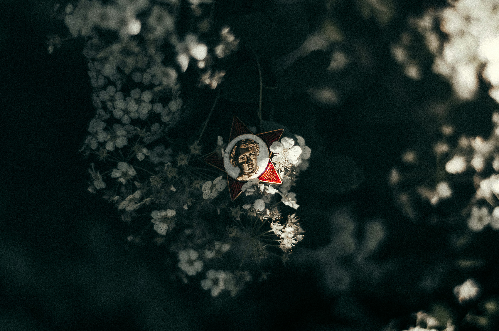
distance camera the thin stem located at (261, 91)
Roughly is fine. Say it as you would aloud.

Ten centimetres.

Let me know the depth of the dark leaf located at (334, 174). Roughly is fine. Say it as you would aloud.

Eleven centimetres.

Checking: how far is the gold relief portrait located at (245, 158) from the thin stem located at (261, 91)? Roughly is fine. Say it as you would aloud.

Two centimetres.

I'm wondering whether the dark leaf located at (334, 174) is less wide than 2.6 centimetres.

Yes.

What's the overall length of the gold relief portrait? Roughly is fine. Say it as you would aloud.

One centimetre.

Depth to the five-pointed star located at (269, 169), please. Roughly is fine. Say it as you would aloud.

Nine centimetres.

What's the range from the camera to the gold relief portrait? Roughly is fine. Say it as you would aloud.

Nine centimetres.

